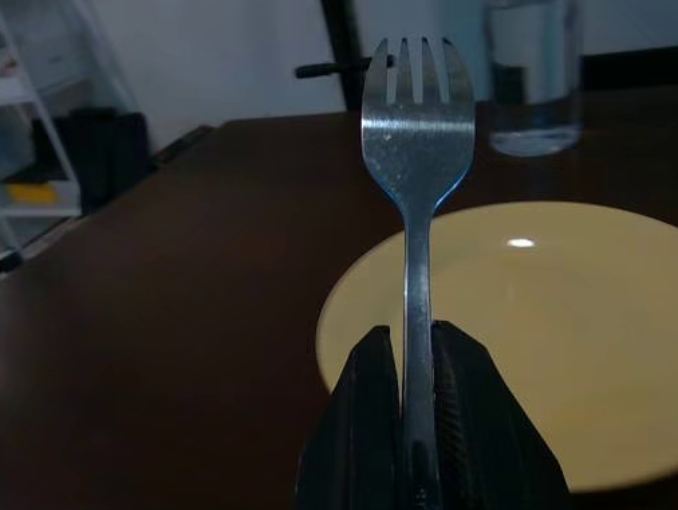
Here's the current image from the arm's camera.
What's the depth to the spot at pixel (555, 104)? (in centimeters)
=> 40.5 cm
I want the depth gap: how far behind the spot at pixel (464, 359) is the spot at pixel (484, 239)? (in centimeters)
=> 23.8 cm
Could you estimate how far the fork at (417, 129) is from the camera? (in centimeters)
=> 12.5 cm
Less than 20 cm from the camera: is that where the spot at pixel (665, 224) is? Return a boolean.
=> False
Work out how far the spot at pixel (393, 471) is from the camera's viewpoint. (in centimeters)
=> 6.7 cm
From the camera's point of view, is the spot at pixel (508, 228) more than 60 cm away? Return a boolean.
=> False
